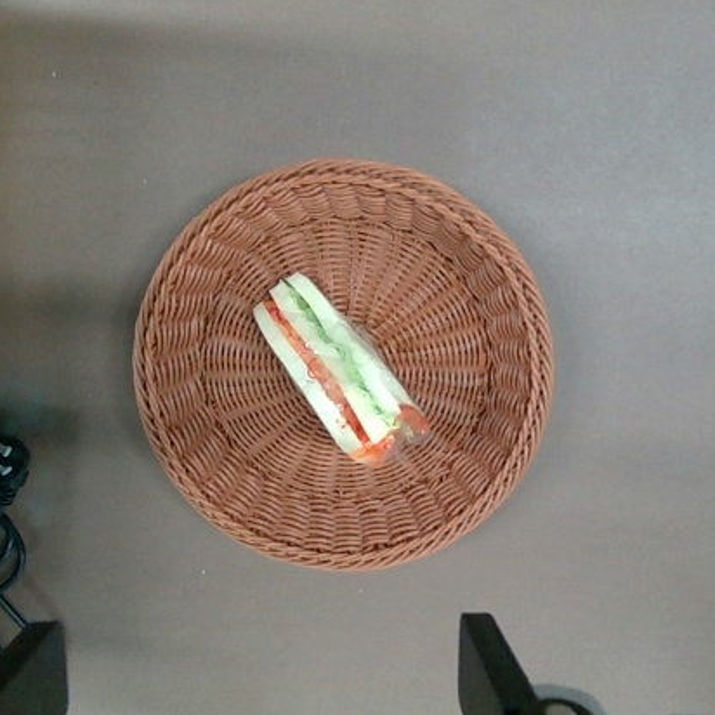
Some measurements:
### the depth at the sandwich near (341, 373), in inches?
Looks like 16.7in.

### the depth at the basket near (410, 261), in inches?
Looks like 19.3in.

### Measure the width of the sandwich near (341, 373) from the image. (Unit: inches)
About 2.0in, judging by the image.

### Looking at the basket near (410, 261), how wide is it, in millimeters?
293mm wide.

